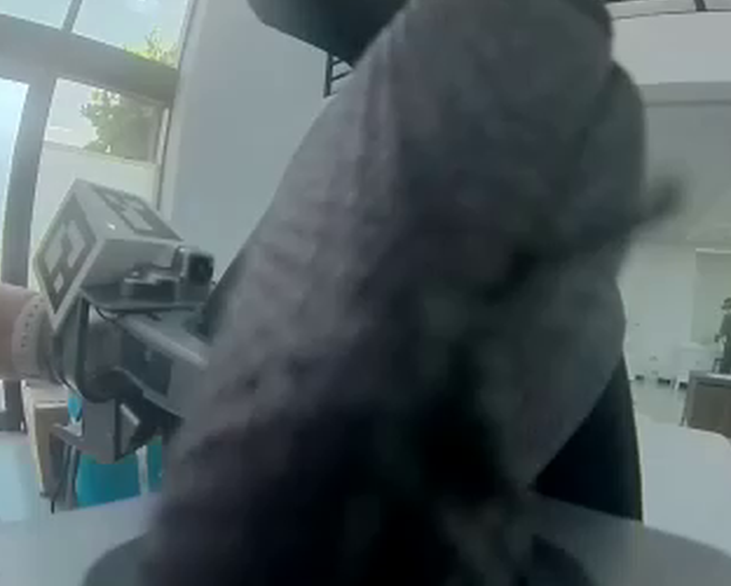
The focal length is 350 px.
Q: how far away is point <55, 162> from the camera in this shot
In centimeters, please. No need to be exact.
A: 182 cm
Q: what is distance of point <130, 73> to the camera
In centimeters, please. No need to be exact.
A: 207 cm
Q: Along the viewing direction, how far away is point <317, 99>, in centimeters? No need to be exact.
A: 322 cm
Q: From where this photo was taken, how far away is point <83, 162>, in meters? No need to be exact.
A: 1.97 m
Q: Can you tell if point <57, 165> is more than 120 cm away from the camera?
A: yep
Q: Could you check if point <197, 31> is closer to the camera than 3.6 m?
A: yep
